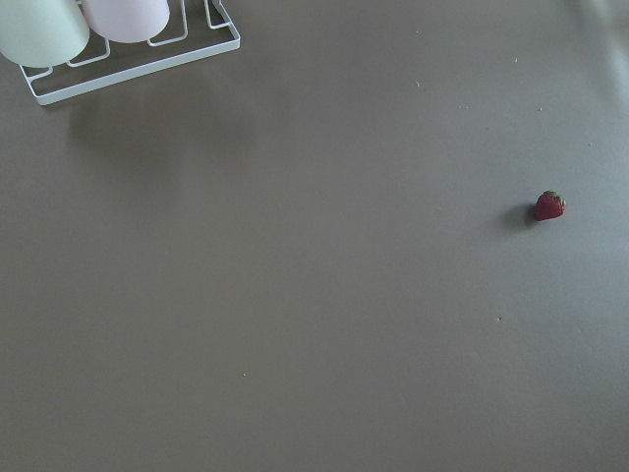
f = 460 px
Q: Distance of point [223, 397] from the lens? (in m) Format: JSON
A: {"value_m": 0.42}
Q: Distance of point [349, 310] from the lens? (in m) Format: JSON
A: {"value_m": 0.47}
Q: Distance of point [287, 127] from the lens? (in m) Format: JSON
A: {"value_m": 0.52}
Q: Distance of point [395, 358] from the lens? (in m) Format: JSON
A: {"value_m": 0.46}
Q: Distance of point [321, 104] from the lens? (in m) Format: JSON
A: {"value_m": 0.54}
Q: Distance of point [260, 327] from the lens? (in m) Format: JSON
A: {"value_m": 0.44}
